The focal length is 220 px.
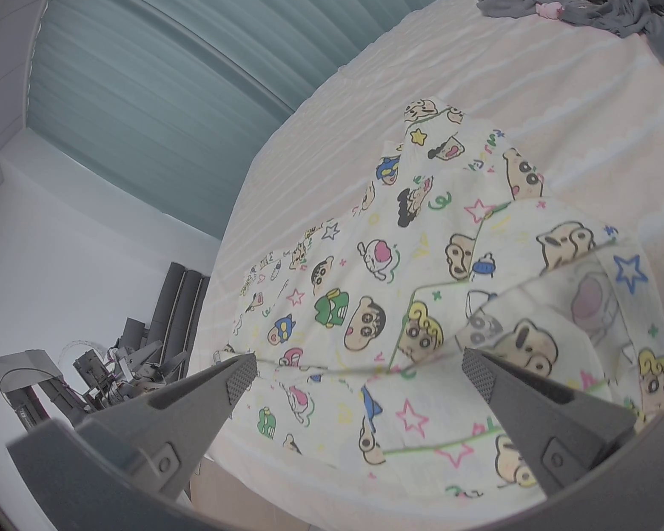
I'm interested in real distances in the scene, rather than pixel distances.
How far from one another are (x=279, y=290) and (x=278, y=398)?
168mm

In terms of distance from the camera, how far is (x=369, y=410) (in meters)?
0.167

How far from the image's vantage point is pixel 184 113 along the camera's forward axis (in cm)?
119.4

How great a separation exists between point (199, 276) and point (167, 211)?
755 millimetres

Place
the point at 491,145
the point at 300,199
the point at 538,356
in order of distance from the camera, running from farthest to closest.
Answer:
the point at 300,199
the point at 491,145
the point at 538,356

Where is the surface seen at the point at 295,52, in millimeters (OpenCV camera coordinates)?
(-241, -1207, 922)

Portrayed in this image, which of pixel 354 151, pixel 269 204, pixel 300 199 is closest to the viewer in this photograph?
pixel 354 151

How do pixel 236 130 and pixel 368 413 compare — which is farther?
pixel 236 130

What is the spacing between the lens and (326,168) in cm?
43.4

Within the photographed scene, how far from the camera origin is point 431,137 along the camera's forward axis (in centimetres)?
21.8

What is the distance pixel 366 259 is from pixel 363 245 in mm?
20

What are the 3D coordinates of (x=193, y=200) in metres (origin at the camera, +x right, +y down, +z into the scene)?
(-1.346, -0.599, 1.886)

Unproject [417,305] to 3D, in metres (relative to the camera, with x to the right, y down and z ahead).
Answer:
(0.067, 0.033, 0.167)

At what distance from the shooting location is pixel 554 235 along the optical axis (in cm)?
10.1

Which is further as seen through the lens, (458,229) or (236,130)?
(236,130)

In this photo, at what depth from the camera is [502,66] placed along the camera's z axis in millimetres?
180

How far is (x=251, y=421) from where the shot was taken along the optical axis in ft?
0.939

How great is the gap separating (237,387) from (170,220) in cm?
260.5

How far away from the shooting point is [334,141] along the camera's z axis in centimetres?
46.7

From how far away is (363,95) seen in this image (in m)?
0.466

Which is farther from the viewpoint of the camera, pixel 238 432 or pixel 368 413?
pixel 238 432

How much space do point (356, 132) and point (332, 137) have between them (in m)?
0.101

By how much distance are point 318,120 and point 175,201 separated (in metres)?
1.925
